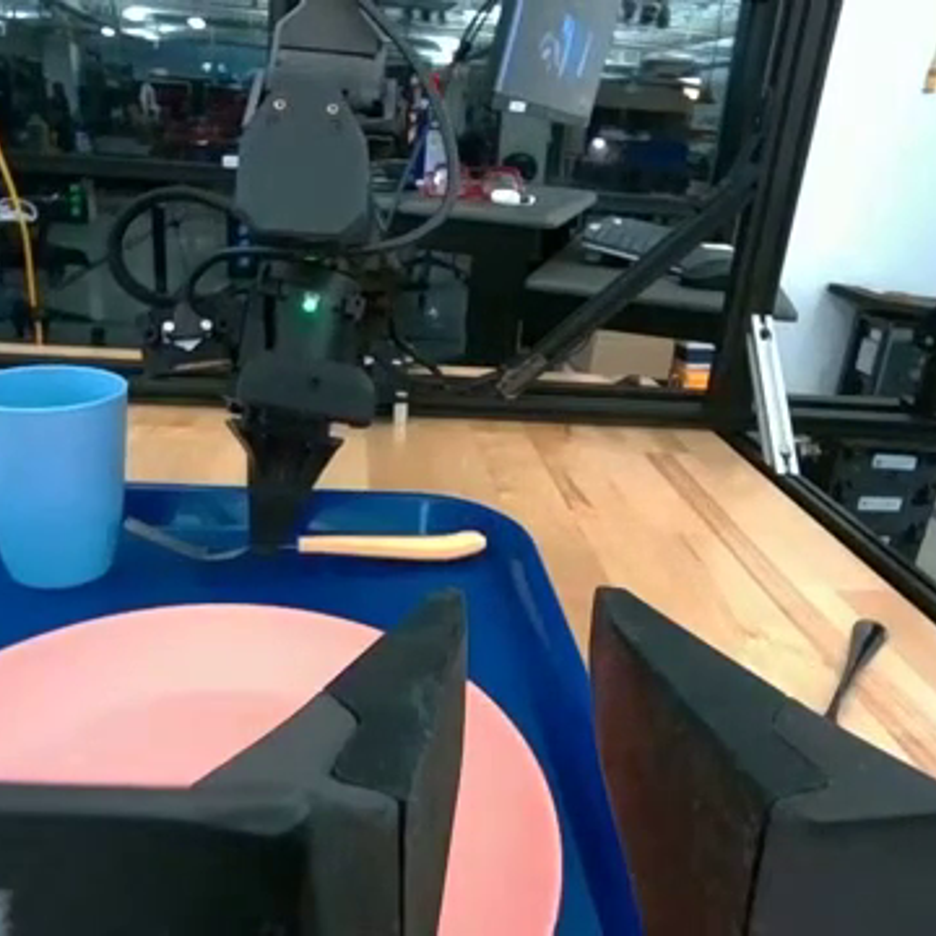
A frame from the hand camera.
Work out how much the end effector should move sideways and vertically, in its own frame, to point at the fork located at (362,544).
left: 6.1 cm and down: 15.4 cm

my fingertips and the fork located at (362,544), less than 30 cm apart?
no

